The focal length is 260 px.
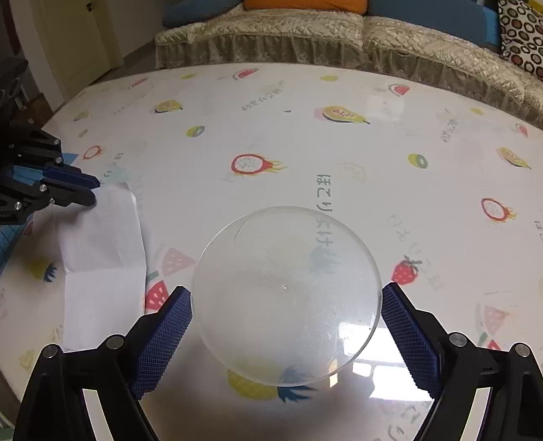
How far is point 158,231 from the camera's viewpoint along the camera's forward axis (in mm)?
234

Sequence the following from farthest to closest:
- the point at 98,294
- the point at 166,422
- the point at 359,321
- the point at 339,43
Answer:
the point at 339,43 → the point at 98,294 → the point at 166,422 → the point at 359,321

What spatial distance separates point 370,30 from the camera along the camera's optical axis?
2.584 ft

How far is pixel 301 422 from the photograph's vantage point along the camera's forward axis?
13.2 cm

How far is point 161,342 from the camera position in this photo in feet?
0.265

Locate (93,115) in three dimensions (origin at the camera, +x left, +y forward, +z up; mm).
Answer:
(394, 436, 228)

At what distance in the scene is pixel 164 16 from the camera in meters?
0.953

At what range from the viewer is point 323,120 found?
0.316m

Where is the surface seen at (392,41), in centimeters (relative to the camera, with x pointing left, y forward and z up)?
(-44.7, 72.6, 67.8)

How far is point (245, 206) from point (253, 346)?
154 millimetres

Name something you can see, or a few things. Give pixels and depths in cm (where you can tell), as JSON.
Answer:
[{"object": "quilted beige sofa", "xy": [409, 41], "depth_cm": 70.6}, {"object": "clear round plastic lid", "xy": [286, 296]}]

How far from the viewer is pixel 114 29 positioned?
1.935 meters

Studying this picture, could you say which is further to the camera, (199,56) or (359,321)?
(199,56)

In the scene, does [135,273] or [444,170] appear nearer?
[135,273]

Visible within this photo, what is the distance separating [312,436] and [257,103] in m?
0.393

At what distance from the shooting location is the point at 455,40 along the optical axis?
2.625 ft

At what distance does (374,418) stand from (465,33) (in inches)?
69.60

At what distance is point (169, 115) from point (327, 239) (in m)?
0.351
